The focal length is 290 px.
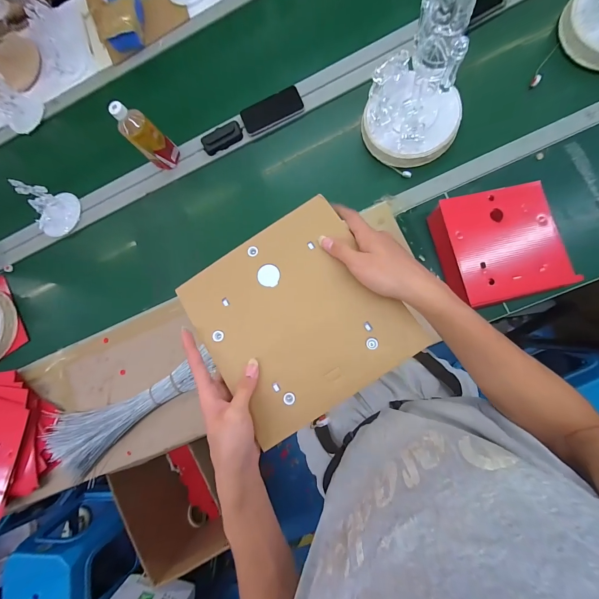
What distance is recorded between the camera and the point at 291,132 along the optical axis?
879 mm

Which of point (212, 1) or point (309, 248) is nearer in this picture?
point (309, 248)

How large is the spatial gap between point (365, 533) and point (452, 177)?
0.70 metres

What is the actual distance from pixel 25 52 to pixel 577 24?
59.52 inches

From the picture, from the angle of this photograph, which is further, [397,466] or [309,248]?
[309,248]

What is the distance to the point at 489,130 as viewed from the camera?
0.68 metres

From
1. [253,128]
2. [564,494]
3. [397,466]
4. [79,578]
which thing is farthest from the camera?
[79,578]

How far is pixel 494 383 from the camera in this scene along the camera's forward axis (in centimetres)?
31.1

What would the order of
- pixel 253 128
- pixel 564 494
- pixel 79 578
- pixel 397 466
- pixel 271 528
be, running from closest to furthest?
pixel 564 494
pixel 397 466
pixel 271 528
pixel 253 128
pixel 79 578

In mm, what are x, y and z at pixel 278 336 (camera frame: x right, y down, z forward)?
(-25, 44, 341)

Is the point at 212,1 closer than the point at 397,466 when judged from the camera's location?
No

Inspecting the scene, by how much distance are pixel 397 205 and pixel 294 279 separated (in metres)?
0.46

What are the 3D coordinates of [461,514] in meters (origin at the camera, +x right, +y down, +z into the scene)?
(0.101, 0.134, 0.178)

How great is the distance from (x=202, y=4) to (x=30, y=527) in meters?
2.51

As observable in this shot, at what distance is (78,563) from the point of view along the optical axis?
1044 millimetres

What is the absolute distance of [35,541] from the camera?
1.11 metres

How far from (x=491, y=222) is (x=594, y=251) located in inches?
10.32

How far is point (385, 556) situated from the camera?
0.19 metres

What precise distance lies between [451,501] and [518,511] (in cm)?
3.7

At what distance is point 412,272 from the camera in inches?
11.51

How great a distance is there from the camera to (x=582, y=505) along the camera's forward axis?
0.15 meters

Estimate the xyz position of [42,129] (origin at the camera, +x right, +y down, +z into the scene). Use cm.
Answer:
(-78.3, -51.8, 87.7)

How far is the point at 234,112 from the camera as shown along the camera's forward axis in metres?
0.76
